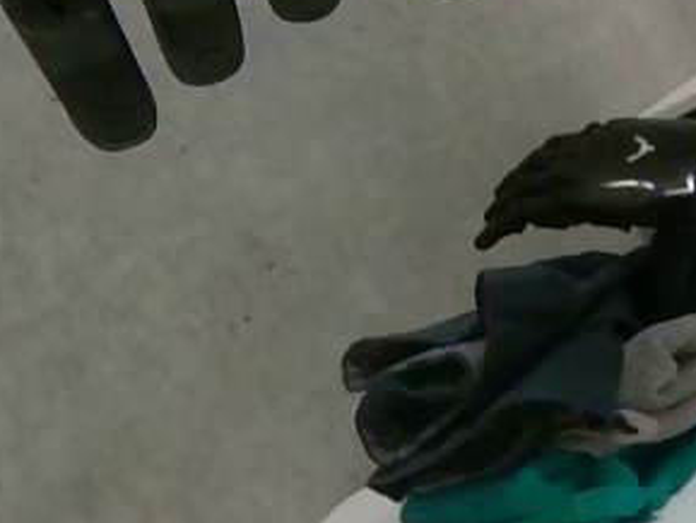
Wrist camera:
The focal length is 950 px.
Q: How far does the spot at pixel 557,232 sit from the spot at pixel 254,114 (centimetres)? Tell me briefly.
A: Around 58.5 cm, point to point.
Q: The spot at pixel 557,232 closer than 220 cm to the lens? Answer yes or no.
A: Yes.
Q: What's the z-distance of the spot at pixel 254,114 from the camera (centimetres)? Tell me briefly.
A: Looks like 108.1 cm.
